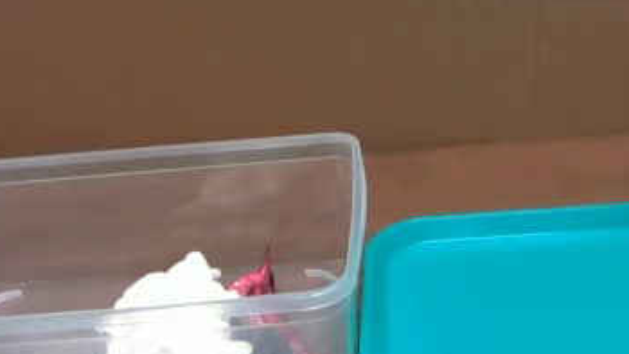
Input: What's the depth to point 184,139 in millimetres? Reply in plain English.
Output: The z-distance from the camera to point 184,139 is 657 mm.
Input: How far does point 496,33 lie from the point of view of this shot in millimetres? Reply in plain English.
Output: By my estimate, point 496,33 is 562 mm from the camera.
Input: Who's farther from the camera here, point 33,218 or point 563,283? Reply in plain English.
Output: When point 33,218 and point 563,283 are compared by camera distance, the farther is point 33,218.
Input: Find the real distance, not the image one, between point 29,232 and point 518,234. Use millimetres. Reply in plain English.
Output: Measured point to point, point 29,232 and point 518,234 are 364 mm apart.
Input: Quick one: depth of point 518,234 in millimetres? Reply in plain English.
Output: The z-distance from the camera to point 518,234 is 433 mm.
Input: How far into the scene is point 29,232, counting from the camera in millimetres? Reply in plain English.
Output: The depth of point 29,232 is 449 mm.
